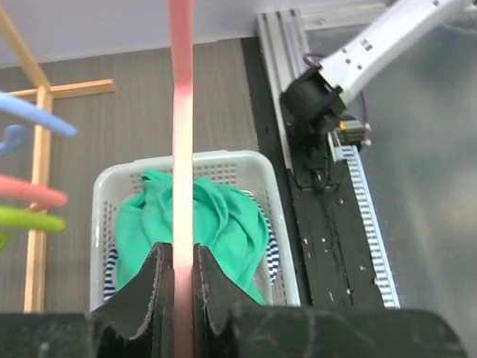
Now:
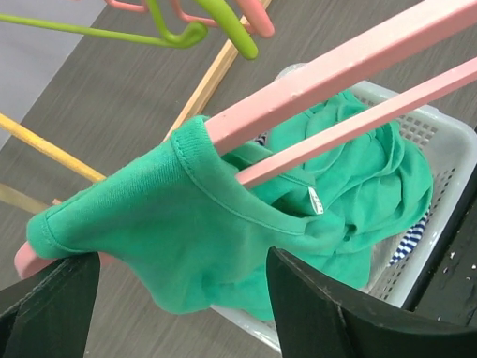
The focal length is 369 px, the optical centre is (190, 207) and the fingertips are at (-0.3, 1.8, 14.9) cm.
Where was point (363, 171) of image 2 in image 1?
[208, 236]
